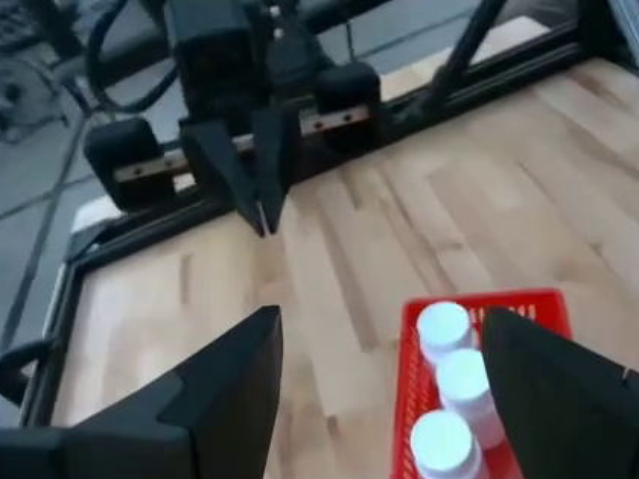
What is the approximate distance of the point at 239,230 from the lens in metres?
0.607

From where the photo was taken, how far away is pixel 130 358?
51.9 centimetres

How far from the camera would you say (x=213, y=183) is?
306 millimetres

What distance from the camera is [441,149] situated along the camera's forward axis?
0.583m

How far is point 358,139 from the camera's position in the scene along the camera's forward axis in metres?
0.346

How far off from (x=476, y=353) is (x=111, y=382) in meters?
0.374

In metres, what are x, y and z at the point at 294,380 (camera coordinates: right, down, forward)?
(-0.022, 0.123, 0.430)

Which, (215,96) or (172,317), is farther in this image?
(172,317)

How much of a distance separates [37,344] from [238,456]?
21.92 inches

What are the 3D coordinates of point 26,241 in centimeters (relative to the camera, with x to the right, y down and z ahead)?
(-138.9, 0.7, 238.0)

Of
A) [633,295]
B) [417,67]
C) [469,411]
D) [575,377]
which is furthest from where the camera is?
[417,67]

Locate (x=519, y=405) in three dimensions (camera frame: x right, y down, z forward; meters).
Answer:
(0.036, 0.030, 0.087)

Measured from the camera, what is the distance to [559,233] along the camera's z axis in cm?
44.0

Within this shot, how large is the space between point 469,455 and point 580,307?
181mm

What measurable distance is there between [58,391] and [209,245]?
222 mm

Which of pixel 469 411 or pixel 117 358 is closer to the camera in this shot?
pixel 469 411

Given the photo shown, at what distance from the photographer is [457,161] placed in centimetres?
55.9

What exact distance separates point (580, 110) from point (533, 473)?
56.5 cm

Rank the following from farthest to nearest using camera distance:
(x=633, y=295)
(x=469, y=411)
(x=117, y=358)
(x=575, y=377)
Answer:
(x=117, y=358) → (x=633, y=295) → (x=469, y=411) → (x=575, y=377)

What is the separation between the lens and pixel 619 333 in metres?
0.357

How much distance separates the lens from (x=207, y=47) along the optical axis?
0.283 meters

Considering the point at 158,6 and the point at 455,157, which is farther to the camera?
the point at 455,157

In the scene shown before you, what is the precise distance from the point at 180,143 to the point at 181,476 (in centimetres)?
28.8
